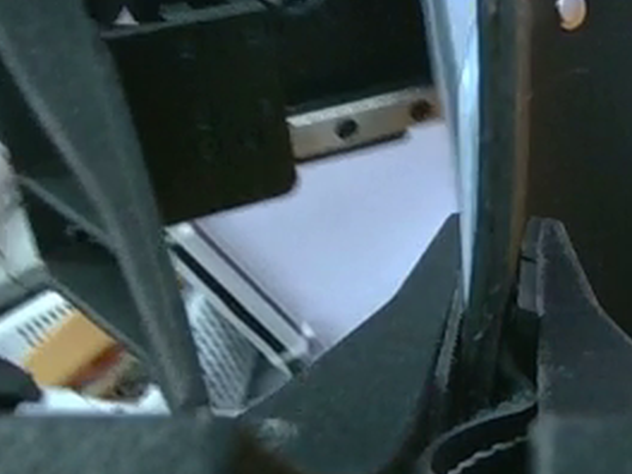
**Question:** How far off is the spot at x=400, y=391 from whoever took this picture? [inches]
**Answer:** 3.4

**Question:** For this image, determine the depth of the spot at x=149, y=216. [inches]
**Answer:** 7.7

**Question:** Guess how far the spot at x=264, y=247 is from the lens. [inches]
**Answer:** 32.9

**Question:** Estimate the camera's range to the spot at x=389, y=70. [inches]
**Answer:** 10.3

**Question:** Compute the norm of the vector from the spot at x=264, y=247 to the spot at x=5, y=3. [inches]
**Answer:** 25.1

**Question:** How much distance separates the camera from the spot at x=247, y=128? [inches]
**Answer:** 9.7

